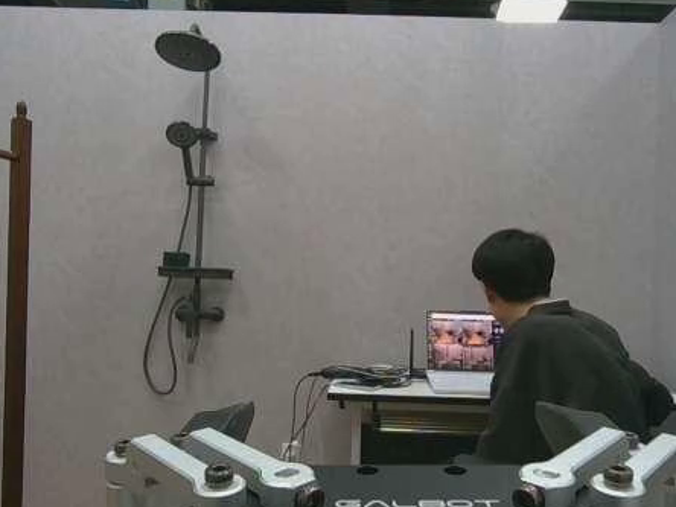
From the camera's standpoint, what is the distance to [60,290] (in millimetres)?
2436

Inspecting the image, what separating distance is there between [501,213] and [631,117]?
2.119ft

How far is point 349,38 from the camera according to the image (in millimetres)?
2415

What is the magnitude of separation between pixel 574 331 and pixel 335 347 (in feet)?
4.183

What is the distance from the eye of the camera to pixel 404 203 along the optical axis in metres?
2.368

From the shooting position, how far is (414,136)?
237.8cm

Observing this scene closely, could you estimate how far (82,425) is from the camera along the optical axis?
7.877ft

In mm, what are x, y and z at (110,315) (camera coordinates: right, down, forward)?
(-910, 252, 2417)

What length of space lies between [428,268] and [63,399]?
61.25 inches

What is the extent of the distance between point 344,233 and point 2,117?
1.464 m

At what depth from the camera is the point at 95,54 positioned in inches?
97.51

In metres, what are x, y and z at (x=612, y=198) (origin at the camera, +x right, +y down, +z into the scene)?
(1.093, -0.219, 2.316)

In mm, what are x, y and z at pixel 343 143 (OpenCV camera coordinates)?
(24, -437, 2395)

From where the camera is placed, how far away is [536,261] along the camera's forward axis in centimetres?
135.6

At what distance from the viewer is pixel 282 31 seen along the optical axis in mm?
2434

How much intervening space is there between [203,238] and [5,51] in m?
1.118

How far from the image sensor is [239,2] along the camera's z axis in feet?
15.019

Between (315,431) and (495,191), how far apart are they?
1192mm
